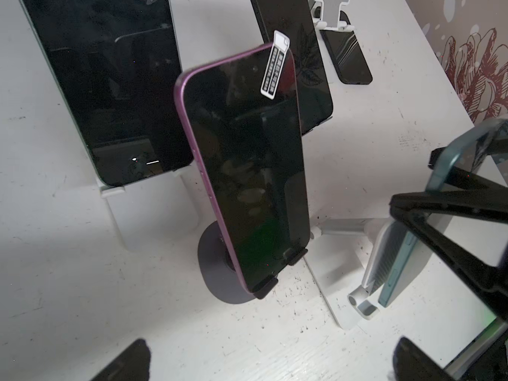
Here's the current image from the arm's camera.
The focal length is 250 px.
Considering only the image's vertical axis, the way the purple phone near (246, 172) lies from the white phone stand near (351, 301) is up.
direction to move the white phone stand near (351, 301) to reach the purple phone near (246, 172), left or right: left
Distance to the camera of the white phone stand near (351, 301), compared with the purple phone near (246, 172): farther.
